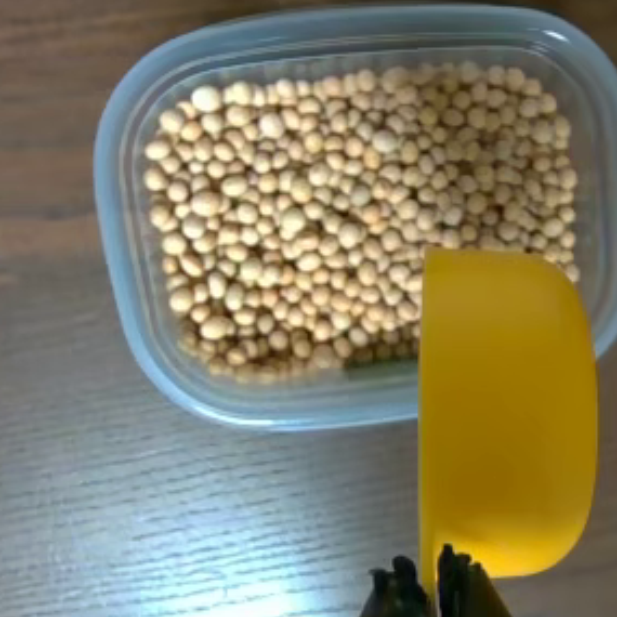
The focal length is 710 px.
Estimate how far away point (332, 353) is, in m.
0.234
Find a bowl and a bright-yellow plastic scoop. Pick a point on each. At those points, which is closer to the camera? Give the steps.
Bowl: pixel (314, 42), depth ≈ 20.3 cm
Bright-yellow plastic scoop: pixel (507, 364), depth ≈ 10.9 cm
Compare the depths: 10.9 < 20.3
Closer to the camera: bright-yellow plastic scoop
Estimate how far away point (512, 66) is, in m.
0.224
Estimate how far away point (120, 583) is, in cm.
29.1
